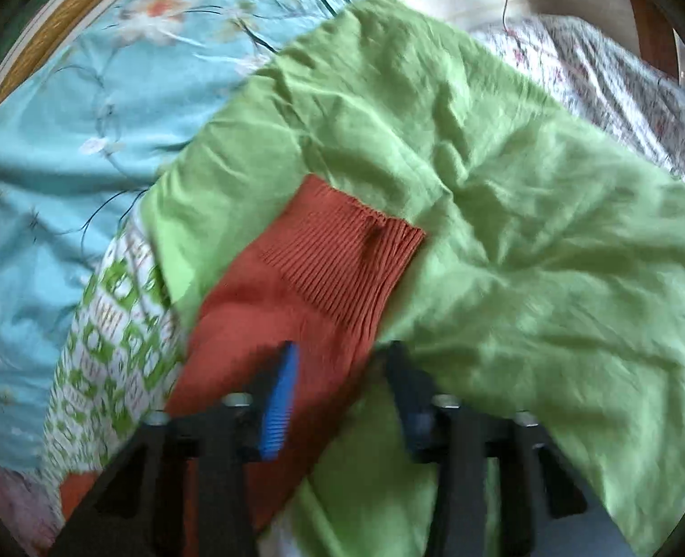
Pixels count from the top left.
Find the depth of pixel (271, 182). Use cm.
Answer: The depth is 16.6 cm.
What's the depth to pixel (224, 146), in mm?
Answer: 175 mm or so.
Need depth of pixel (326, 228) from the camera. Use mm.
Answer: Pixel (326, 228) sits about 133 mm away.
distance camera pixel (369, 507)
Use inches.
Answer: About 2.9 in from the camera.
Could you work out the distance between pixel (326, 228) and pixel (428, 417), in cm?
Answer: Around 9.6 cm.
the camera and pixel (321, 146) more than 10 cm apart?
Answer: yep
